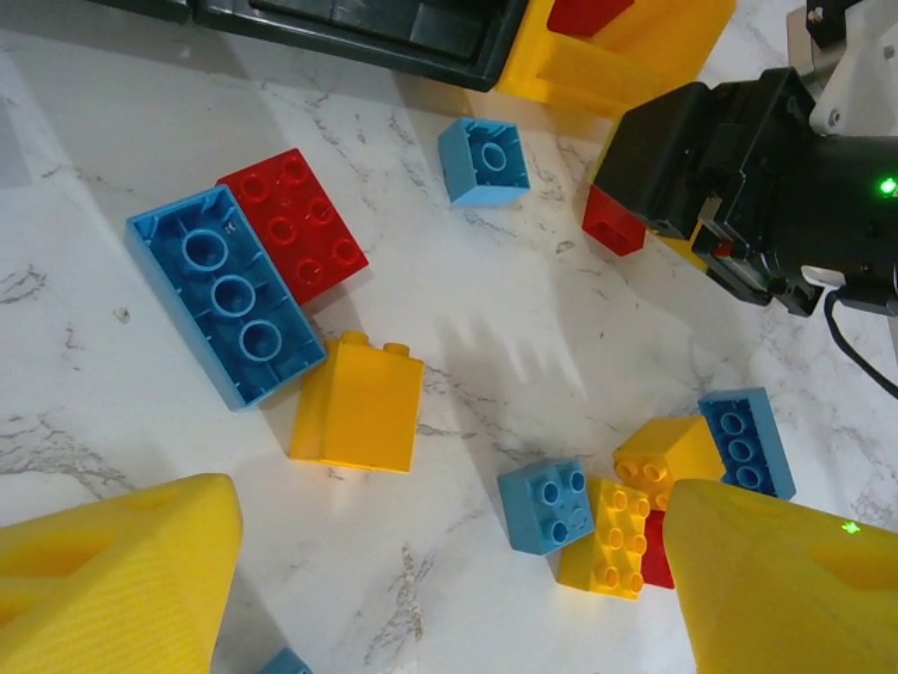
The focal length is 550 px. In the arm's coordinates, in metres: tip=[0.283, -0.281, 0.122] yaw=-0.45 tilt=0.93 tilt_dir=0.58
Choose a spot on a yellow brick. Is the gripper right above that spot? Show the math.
Yellow brick: at (358, 409)
Spot straight below the gripper: (267, 484)
Gap right in the picture ≈ 0.017 m
Gap up in the picture ≈ 0.024 m
Picture right, in the arm's axes = (cos(yaw), sin(yaw)) = (cos(-0.45), sin(-0.45)) = (0.900, -0.435)
Picture up, in the arm's axes = (-sin(yaw), cos(yaw)) = (0.435, 0.900)
Move = gap right × picture right + gap up × picture up = 0.017 × (0.900, -0.435) + 0.024 × (0.435, 0.900) = (0.026, 0.014) m
Goal = tip + move = (0.283, -0.281) + (0.026, 0.014) = (0.309, -0.267) m
Distance to move = √(0.026² + 0.014²) = 0.030 m
Lined up (within 0.02 m)? 0.030 ≥ 0.02, so no
